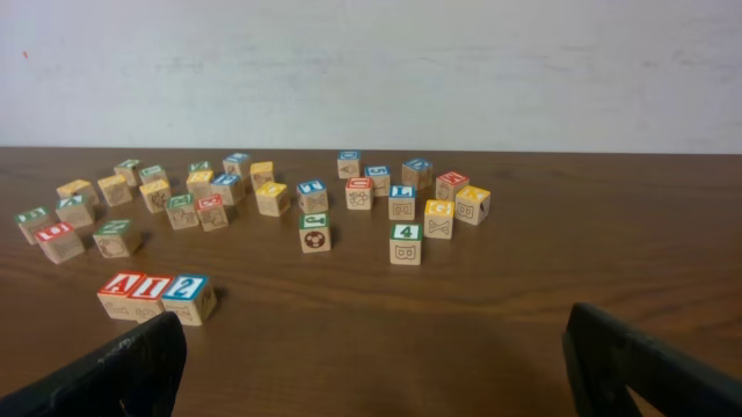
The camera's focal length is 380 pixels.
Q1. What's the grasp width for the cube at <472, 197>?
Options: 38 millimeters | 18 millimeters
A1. 38 millimeters

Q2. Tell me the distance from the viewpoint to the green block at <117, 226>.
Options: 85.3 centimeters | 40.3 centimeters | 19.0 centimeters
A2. 40.3 centimeters

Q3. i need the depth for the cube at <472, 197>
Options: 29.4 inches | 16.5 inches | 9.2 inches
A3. 16.5 inches

